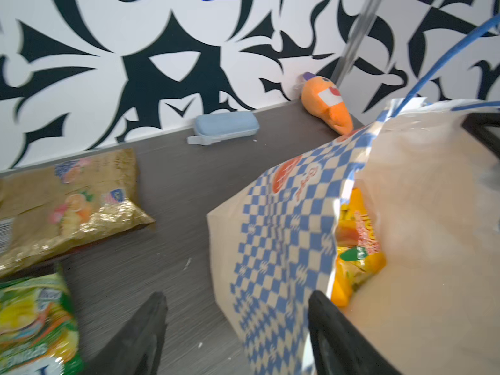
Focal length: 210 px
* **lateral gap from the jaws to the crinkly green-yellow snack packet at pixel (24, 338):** 26.6 cm to the left
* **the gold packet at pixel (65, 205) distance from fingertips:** 38.2 cm
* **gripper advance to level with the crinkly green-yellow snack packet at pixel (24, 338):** 9.8 cm
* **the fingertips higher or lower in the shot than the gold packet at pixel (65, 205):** lower
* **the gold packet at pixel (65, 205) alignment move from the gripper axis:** 28.0 cm to the left; 10.0 cm down
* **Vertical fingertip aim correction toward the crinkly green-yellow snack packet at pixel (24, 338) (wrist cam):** down
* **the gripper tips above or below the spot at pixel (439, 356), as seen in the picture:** above
